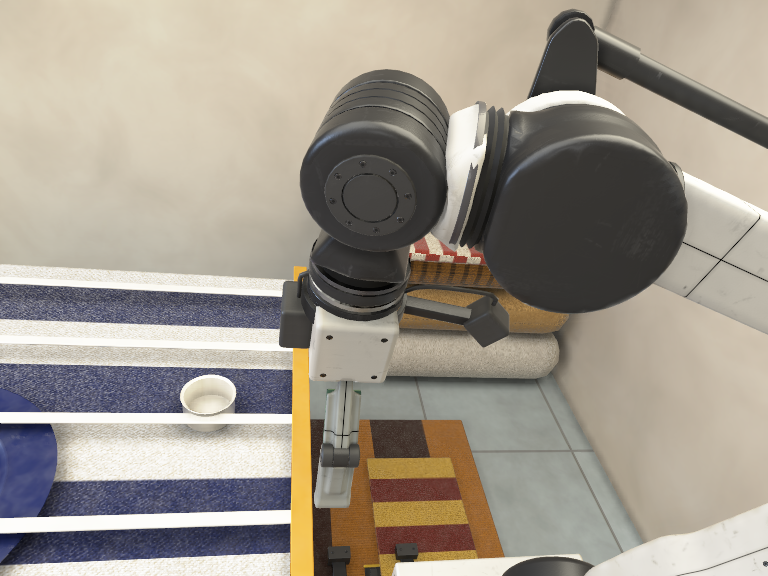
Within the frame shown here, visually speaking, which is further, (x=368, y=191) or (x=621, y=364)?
(x=621, y=364)

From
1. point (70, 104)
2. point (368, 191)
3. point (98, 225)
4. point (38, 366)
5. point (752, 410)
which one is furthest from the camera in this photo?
point (98, 225)

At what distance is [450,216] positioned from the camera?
0.26 metres

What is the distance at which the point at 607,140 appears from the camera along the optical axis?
0.728ft

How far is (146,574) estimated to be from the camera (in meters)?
0.82

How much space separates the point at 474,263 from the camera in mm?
1983

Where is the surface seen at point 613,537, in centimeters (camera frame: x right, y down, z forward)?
(82.7, 89.9, 191.7)

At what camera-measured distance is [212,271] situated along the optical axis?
2768 mm

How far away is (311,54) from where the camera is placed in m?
2.22

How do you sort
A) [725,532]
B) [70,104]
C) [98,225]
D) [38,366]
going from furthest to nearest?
[98,225]
[70,104]
[38,366]
[725,532]

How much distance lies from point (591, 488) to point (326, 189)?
217.2 centimetres

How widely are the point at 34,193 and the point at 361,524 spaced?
2039 millimetres

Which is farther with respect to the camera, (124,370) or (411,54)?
(411,54)

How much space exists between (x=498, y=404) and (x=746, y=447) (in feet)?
3.30

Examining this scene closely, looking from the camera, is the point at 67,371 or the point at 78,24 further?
the point at 78,24

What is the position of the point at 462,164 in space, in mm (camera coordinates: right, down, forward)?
(36, -57, 247)

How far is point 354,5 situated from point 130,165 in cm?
120.4

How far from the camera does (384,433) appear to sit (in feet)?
6.94

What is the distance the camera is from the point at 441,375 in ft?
7.77

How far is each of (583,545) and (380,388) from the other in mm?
976

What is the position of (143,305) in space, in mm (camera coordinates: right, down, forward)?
(-603, 44, 1334)

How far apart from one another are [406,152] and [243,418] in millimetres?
901

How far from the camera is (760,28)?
5.091 ft
